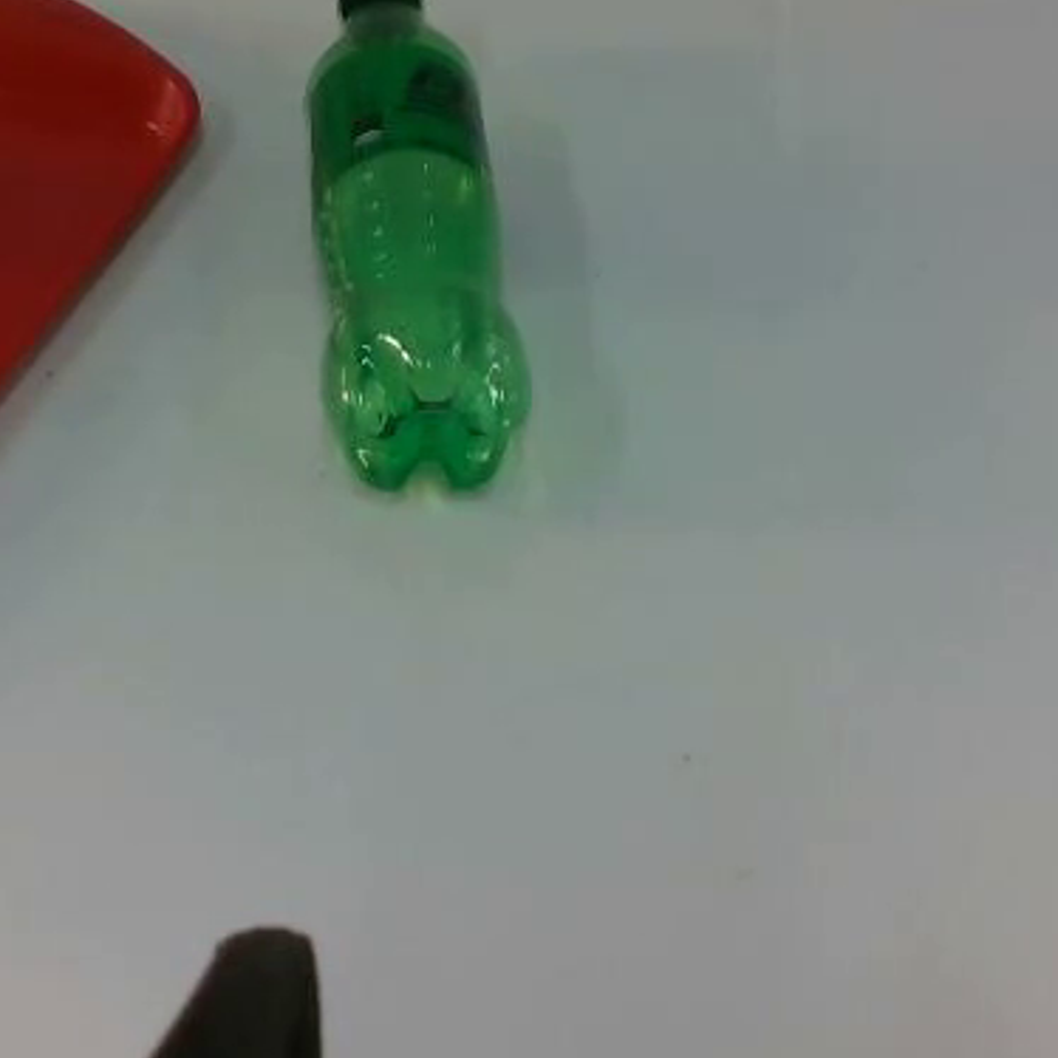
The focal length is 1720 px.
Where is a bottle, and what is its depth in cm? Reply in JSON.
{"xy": [425, 383], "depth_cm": 47.8}
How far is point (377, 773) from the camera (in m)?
0.449
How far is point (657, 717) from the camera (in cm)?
45.7
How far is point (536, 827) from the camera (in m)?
0.437
